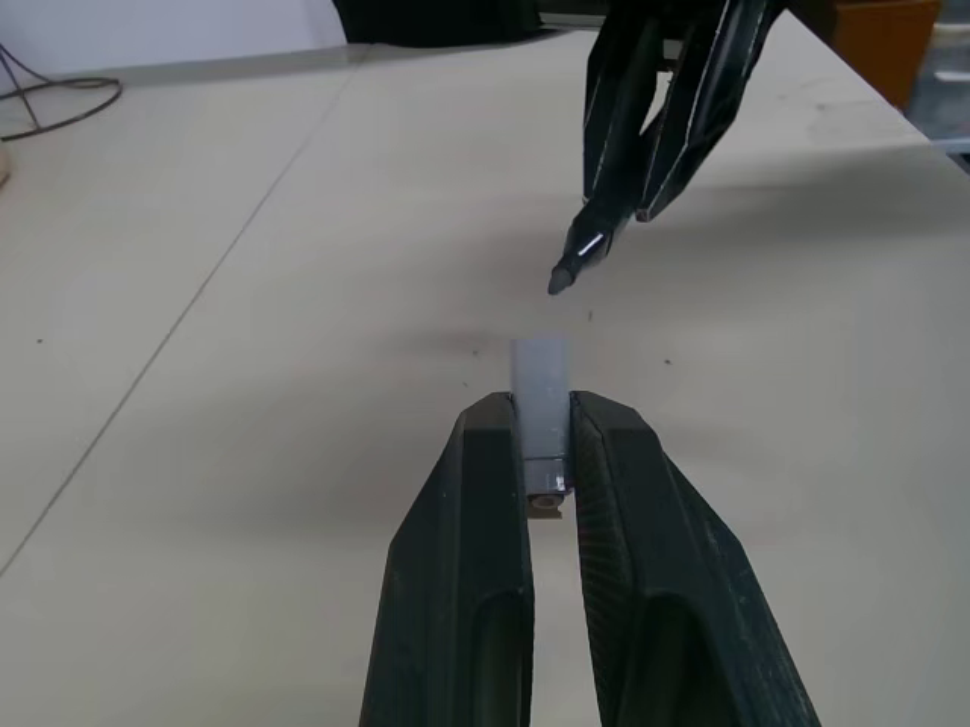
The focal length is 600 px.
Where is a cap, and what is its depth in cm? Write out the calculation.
Pixel: (540, 397)
Endpoints: (537, 338), (545, 494)
Span in the image = √((545 - 537)² + (494 - 338)²) = 156 px
Physical span ≈ 2.5 cm
Distance = focal length × physical span / span in the image = 600 × 2.5 / 156 = 9.6 cm
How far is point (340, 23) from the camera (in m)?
0.62
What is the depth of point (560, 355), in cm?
9.6
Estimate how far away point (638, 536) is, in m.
0.06
